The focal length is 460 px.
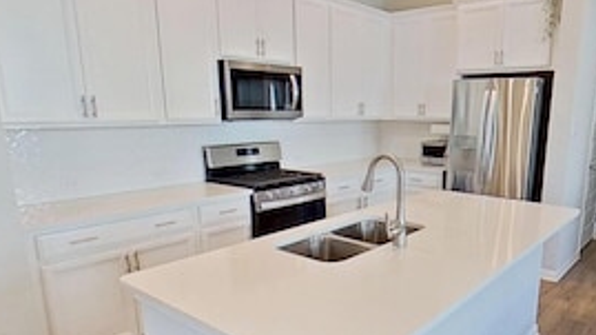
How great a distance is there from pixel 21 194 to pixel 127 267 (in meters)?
0.79

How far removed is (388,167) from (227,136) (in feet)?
5.41

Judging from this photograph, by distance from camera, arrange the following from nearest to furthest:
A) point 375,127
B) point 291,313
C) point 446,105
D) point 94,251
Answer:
point 291,313
point 94,251
point 446,105
point 375,127

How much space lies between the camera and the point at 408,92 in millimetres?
4574

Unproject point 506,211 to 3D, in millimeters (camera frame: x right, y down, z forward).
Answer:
(1129, 246, 2277)

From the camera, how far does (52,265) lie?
2.41m

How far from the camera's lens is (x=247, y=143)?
387 centimetres

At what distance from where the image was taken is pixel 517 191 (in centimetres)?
360

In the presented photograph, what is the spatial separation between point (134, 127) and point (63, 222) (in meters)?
0.91

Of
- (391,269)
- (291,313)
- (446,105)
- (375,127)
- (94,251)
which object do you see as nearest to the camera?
(291,313)

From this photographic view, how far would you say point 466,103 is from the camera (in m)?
3.89

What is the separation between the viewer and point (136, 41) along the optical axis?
9.73 ft

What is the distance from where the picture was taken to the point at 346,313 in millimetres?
1211

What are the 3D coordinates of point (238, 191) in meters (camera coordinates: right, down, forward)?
(-0.35, 0.19, 3.12)

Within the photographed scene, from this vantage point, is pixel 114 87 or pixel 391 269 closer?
pixel 391 269

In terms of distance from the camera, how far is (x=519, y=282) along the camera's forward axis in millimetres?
2292

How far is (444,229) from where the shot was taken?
2.01 metres

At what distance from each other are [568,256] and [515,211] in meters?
1.98

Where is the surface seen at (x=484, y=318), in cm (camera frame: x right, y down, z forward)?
(88, 71, 196)

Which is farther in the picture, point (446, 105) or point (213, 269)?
point (446, 105)

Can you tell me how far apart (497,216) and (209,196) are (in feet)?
5.72

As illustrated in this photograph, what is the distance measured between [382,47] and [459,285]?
3600 mm

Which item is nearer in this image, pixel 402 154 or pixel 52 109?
pixel 52 109
